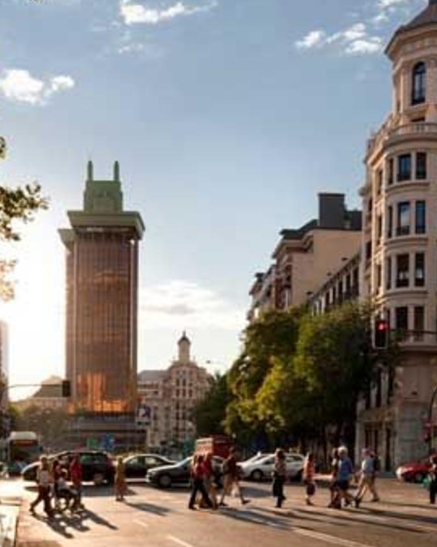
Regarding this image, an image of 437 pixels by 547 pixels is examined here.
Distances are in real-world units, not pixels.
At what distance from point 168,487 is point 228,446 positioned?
812cm

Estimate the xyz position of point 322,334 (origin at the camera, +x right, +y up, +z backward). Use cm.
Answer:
(658, -385, -6718)

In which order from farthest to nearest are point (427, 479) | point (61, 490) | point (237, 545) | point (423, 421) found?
1. point (423, 421)
2. point (427, 479)
3. point (61, 490)
4. point (237, 545)

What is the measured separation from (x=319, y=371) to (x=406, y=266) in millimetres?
8636

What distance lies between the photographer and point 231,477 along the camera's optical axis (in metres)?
33.5

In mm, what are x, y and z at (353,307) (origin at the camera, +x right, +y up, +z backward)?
(8723, -2196, -68850)

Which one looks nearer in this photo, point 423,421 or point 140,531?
point 140,531

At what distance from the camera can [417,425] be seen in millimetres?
65854

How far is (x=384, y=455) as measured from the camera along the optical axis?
227 ft

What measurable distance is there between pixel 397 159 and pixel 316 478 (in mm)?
21377

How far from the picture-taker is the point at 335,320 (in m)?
67.8

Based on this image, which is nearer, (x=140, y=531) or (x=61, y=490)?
(x=140, y=531)

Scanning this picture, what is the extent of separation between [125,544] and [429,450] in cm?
4499

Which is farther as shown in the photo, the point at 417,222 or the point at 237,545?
the point at 417,222

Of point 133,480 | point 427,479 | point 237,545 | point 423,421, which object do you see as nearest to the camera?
point 237,545

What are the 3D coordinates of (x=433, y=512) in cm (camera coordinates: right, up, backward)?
(587, -650, -2922)

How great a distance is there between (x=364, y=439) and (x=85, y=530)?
2091 inches

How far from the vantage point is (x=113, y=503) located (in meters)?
34.6

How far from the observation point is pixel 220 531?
73.9 feet

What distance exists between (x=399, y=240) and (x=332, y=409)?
11.5 meters

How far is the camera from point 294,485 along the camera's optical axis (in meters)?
50.6

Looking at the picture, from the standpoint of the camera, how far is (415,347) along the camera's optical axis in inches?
2591

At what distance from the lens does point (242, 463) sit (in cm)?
5852
